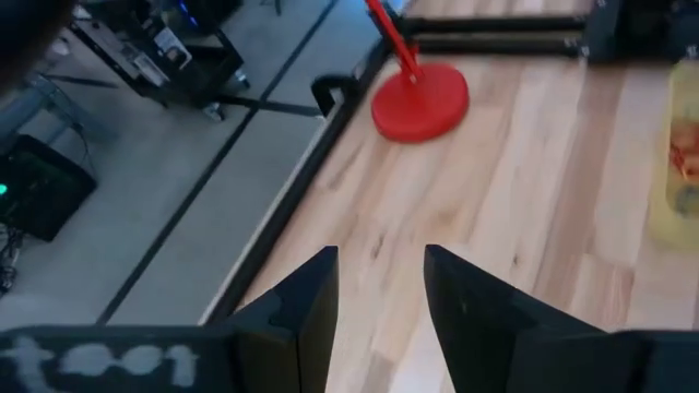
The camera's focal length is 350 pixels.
Operator: Which object lies further away from the lens, point (651,228) or point (76,214)?
Robot: point (76,214)
Operator: What's the distance from my viewpoint to point (76,194)? Report lengths in feet.
Robot: 7
Operator: I want to know how far point (321,31) is from the camera. Report lengths in feet.
Robot: 8
Operator: How far apart are point (121,169) and point (321,31) in real space, point to point? Report lengths in feet.
Robot: 5
Operator: What is the distance between the camera and point (121,169)? Report lengths in feet.
Robot: 8
Operator: Point (21,151) — depth? Report lengths in feet.
Robot: 7
Operator: distance from point (651,228) to point (76,194)? Report lengths in feet.
Robot: 9
